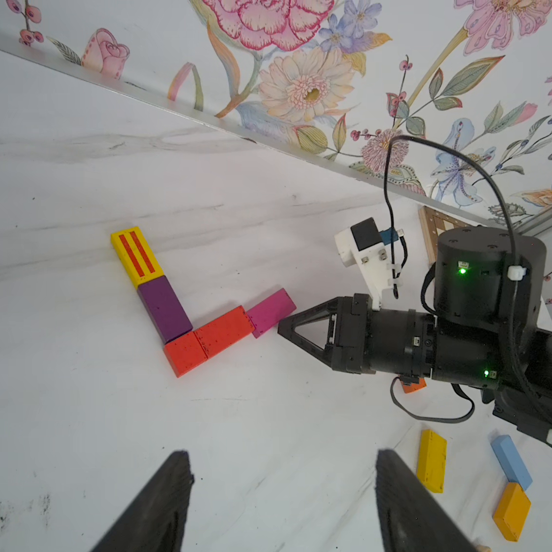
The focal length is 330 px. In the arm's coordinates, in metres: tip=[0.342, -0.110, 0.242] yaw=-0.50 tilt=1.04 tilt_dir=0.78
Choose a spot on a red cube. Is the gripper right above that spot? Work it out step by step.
Red cube: pixel (184, 353)
Going straight down, the gripper lands at: (165, 476)
Error right in the image ~ -0.001 m
Error up in the image ~ 0.095 m
Image right, in the arm's axes = (cos(yaw), sin(yaw)) = (cos(-0.50), sin(-0.50)) = (0.878, -0.479)
Image up, in the arm's axes = (-sin(yaw), cos(yaw)) = (0.479, 0.878)
Move = error right * image right + error up * image up = -0.001 * (0.878, -0.479) + 0.095 * (0.479, 0.878) = (0.045, 0.084) m
Target = tip + move = (0.342, -0.110) + (0.045, 0.084) = (0.387, -0.026) m
Length of the move = sqrt(0.045**2 + 0.084**2) = 0.095 m
Lined up (within 0.02 m)? 0.095 >= 0.02, so no
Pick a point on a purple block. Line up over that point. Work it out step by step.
Purple block: pixel (164, 310)
Going straight down, the gripper lands at: (165, 476)
Error right in the image ~ -0.025 m
Error up in the image ~ 0.133 m
Image right, in the arm's axes = (cos(yaw), sin(yaw)) = (cos(-0.50), sin(-0.50)) = (0.878, -0.479)
Image up, in the arm's axes = (-sin(yaw), cos(yaw)) = (0.479, 0.878)
Move = error right * image right + error up * image up = -0.025 * (0.878, -0.479) + 0.133 * (0.479, 0.878) = (0.042, 0.129) m
Target = tip + move = (0.342, -0.110) + (0.042, 0.129) = (0.384, 0.019) m
Length of the move = sqrt(0.042**2 + 0.129**2) = 0.136 m
Lined up before the move (within 0.02 m)? 0.136 >= 0.02, so no
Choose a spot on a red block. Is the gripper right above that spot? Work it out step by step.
Red block: pixel (225, 331)
Going straight down, the gripper lands at: (165, 476)
Error right in the image ~ 0.036 m
Error up in the image ~ 0.123 m
Image right, in the arm's axes = (cos(yaw), sin(yaw)) = (cos(-0.50), sin(-0.50)) = (0.878, -0.479)
Image up, in the arm's axes = (-sin(yaw), cos(yaw)) = (0.479, 0.878)
Move = error right * image right + error up * image up = 0.036 * (0.878, -0.479) + 0.123 * (0.479, 0.878) = (0.091, 0.091) m
Target = tip + move = (0.342, -0.110) + (0.091, 0.091) = (0.433, -0.019) m
Length of the move = sqrt(0.091**2 + 0.091**2) = 0.129 m
Lined up (within 0.02 m)? 0.129 >= 0.02, so no
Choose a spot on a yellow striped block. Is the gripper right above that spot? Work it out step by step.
Yellow striped block: pixel (135, 256)
Going straight down, the gripper lands at: (165, 476)
Error right in the image ~ -0.063 m
Error up in the image ~ 0.181 m
Image right, in the arm's axes = (cos(yaw), sin(yaw)) = (cos(-0.50), sin(-0.50)) = (0.878, -0.479)
Image up, in the arm's axes = (-sin(yaw), cos(yaw)) = (0.479, 0.878)
Move = error right * image right + error up * image up = -0.063 * (0.878, -0.479) + 0.181 * (0.479, 0.878) = (0.031, 0.189) m
Target = tip + move = (0.342, -0.110) + (0.031, 0.189) = (0.373, 0.079) m
Length of the move = sqrt(0.031**2 + 0.189**2) = 0.192 m
Lined up (within 0.02 m)? 0.192 >= 0.02, so no
